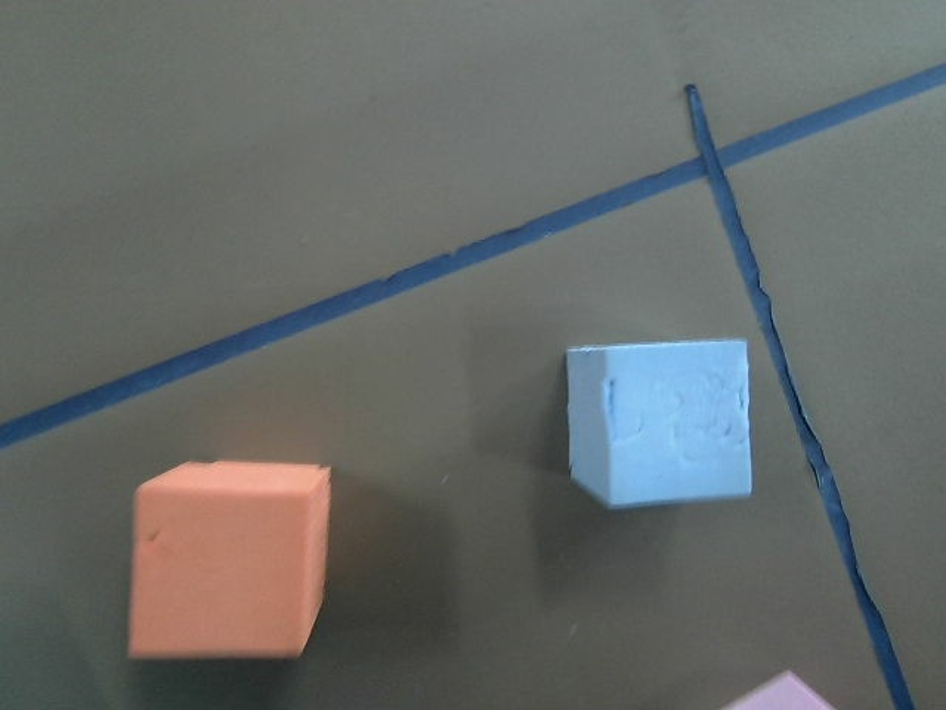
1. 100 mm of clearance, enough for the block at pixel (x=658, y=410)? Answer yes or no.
yes
